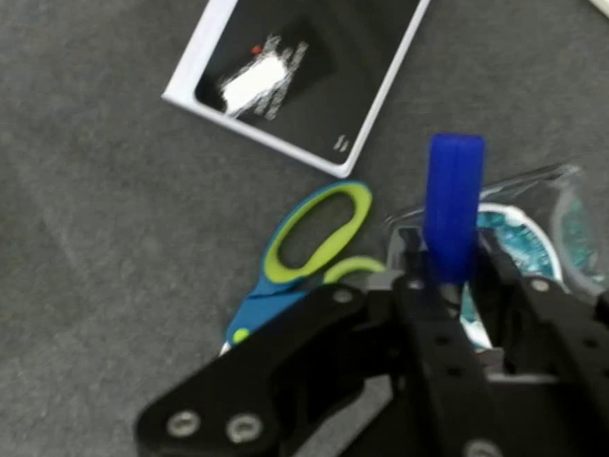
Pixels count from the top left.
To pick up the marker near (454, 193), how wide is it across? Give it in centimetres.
1.7 centimetres

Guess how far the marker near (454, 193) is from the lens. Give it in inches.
Its depth is about 6.1 inches.

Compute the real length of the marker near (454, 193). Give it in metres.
Roughly 0.047 metres at its longest.

